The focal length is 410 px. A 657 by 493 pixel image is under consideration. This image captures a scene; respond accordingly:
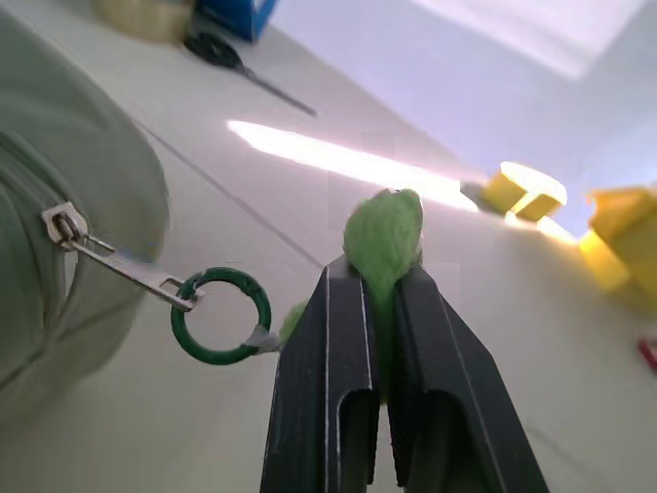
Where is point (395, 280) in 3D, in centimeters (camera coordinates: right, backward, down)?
(1.4, -7.7, 0.7)

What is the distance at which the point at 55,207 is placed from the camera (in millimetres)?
105

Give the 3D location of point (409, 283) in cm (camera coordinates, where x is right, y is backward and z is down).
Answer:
(1.6, -7.5, 0.7)

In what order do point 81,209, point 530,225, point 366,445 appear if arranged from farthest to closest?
point 530,225
point 81,209
point 366,445

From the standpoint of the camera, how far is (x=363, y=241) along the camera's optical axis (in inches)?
3.24

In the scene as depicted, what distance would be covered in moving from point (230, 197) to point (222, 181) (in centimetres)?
2.1

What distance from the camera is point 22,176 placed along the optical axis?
0.107 metres

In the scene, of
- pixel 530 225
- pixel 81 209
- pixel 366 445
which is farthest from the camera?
pixel 530 225

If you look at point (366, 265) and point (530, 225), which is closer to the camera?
point (366, 265)

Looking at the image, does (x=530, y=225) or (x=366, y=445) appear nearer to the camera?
(x=366, y=445)

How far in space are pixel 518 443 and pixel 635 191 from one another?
0.586 meters

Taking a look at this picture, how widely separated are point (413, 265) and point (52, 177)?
0.327ft

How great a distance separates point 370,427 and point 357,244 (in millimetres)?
35

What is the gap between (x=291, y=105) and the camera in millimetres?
526

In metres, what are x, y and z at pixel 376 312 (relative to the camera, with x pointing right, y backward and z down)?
(0.010, -0.074, 0.012)

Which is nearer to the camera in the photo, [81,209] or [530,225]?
[81,209]

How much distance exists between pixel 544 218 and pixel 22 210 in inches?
29.11

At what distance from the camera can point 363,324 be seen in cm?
6.6

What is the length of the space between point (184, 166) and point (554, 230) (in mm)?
608

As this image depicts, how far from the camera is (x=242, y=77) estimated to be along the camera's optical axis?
51.9 cm

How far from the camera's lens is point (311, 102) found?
1.846 ft

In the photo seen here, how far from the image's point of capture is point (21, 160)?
10.8 centimetres

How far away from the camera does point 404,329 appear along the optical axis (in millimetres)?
67
